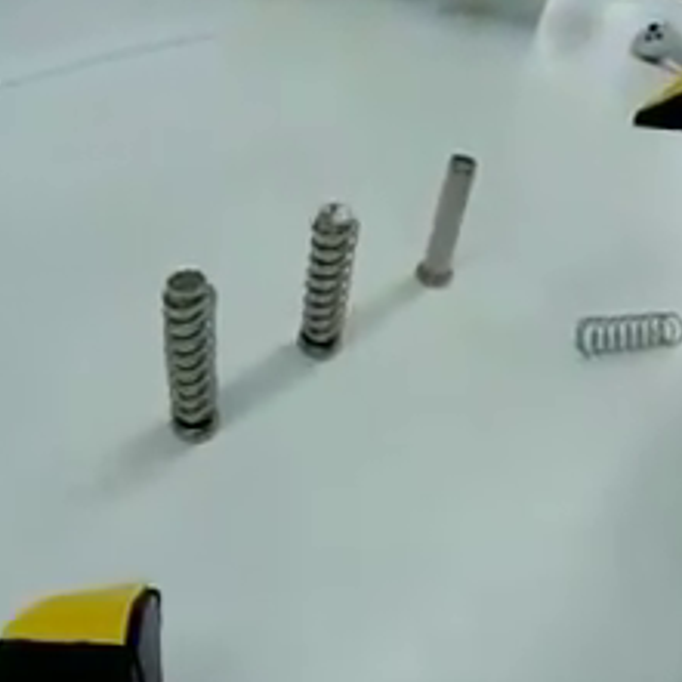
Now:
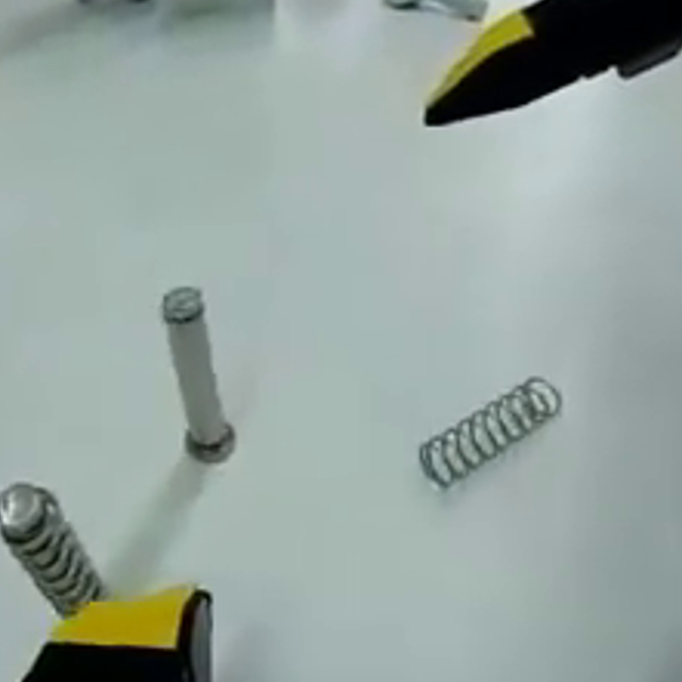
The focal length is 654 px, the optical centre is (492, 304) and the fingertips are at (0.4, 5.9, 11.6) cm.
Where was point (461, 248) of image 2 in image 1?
[644, 227]
